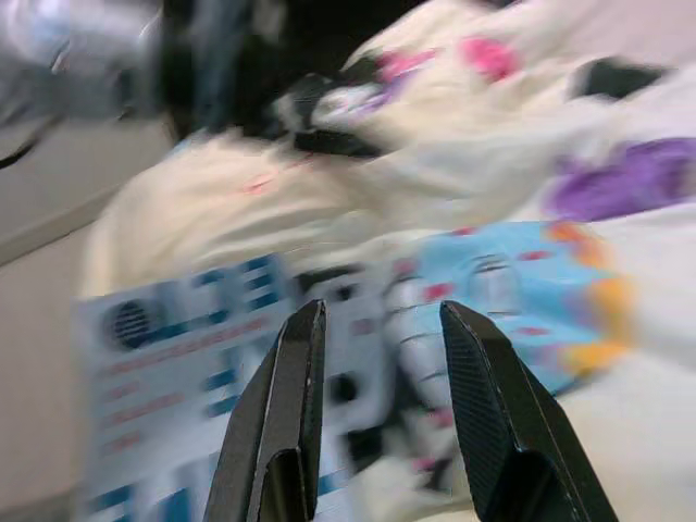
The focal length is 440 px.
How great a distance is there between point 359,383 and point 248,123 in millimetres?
175

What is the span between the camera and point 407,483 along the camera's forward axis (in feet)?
0.679

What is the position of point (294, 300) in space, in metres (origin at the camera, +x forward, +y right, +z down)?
(0.288, -0.034, 0.030)

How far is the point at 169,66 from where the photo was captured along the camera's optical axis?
245 millimetres

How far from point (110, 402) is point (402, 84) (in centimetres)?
41.8

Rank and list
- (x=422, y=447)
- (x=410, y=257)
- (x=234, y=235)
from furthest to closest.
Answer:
(x=234, y=235) → (x=410, y=257) → (x=422, y=447)

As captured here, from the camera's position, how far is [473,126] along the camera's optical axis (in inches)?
16.02

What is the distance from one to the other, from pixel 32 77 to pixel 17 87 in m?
0.010

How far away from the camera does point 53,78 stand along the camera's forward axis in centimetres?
24.0

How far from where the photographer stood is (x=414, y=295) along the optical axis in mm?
252

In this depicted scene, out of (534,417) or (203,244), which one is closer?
(534,417)

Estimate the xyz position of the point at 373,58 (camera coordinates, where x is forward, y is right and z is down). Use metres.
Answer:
(0.547, 0.035, -0.246)

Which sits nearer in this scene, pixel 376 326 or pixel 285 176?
pixel 376 326

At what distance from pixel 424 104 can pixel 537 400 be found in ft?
1.379

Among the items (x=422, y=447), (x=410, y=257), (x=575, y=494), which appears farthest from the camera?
(x=410, y=257)

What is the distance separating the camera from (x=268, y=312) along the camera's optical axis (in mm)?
287

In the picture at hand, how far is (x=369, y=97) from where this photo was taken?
48.9cm

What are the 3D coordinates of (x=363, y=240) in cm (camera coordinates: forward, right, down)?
(31.1, 1.3, -1.0)

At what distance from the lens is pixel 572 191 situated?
0.310 meters

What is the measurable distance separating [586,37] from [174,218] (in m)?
0.475

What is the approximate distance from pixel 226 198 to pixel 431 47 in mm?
322

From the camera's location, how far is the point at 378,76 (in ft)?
1.694

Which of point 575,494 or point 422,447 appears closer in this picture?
point 575,494
